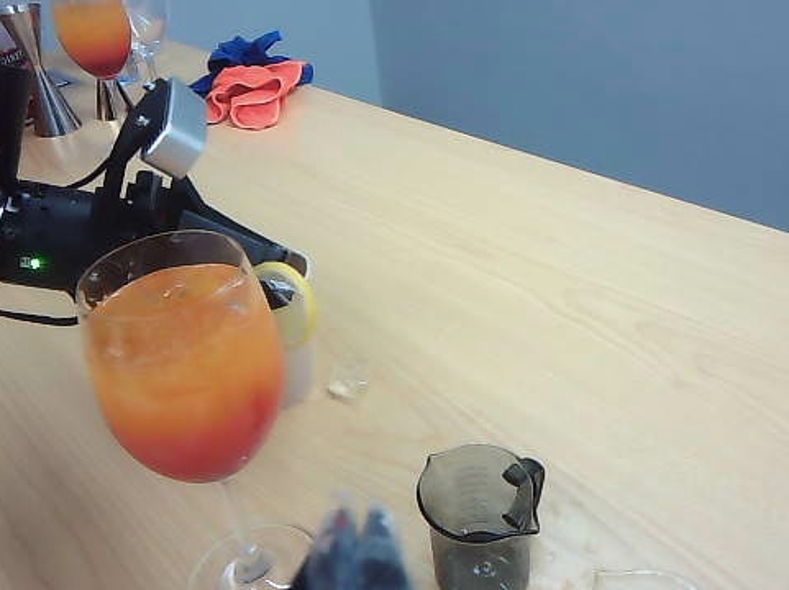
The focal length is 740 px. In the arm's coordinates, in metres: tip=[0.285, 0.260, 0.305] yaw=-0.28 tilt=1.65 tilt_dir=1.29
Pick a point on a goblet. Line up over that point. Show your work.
Goblet: at (187, 374)
Spot straight below the gripper: below the picture
Error right in the picture ≈ -0.090 m
Error up in the picture ≈ 0.155 m
Picture right, in the arm's axes = (cos(yaw), sin(yaw)) = (cos(-0.28), sin(-0.28)) = (0.961, -0.276)
Picture up, in the arm's axes = (-sin(yaw), cos(yaw)) = (0.276, 0.961)
Move = error right · picture right + error up · picture up = -0.090 · (0.961, -0.276) + 0.155 · (0.276, 0.961) = (-0.044, 0.174) m
Goal = tip + move = (0.285, 0.260) + (-0.044, 0.174) = (0.241, 0.434) m
Distance to move = √((-0.044)² + 0.174²) = 0.179 m
Lined up already (within 0.02 m)? 0.179 ≥ 0.02, so no
